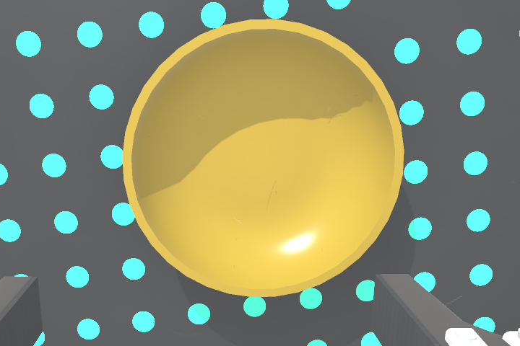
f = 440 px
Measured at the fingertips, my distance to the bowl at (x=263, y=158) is 5.8 cm.
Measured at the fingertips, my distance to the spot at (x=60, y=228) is 7.1 cm.
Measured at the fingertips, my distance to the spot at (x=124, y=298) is 5.3 cm.
